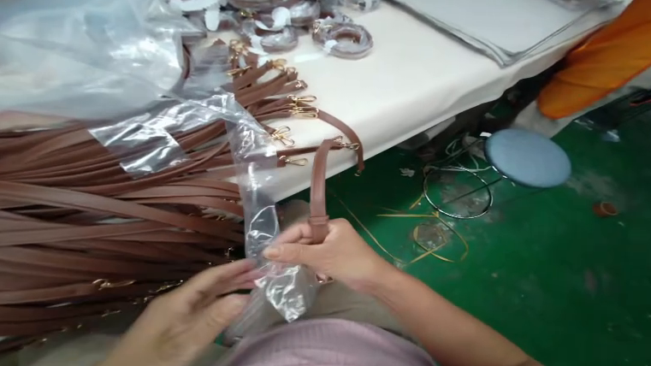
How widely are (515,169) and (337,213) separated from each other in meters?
0.680

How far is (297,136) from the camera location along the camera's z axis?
381 millimetres

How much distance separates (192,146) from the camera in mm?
309

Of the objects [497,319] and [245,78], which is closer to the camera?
[245,78]

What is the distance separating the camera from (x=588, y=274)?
1.094 meters

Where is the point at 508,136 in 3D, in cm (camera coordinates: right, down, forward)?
(61.0, -20.6, 81.9)

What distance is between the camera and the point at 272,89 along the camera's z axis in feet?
1.269

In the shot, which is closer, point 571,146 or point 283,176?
point 283,176

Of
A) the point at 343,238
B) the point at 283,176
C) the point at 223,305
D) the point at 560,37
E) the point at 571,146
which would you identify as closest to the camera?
the point at 223,305

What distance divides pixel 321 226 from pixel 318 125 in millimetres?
209

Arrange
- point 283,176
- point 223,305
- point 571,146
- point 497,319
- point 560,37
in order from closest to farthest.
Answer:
point 223,305 < point 283,176 < point 560,37 < point 497,319 < point 571,146

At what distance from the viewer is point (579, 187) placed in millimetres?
1341

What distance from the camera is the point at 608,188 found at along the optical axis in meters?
1.395

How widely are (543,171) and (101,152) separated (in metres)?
1.020

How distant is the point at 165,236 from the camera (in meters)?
0.341

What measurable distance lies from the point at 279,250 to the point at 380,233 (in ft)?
2.977

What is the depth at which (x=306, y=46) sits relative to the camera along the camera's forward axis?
0.486 m

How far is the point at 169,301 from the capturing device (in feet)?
0.765

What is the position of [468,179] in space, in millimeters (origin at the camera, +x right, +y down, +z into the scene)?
(701, -23, 1242)

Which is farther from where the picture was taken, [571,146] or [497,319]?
[571,146]

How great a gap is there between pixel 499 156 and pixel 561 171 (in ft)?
0.756

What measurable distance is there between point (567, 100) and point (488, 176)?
22.80 inches

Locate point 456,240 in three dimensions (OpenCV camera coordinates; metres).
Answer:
(0.563, 0.325, 1.098)
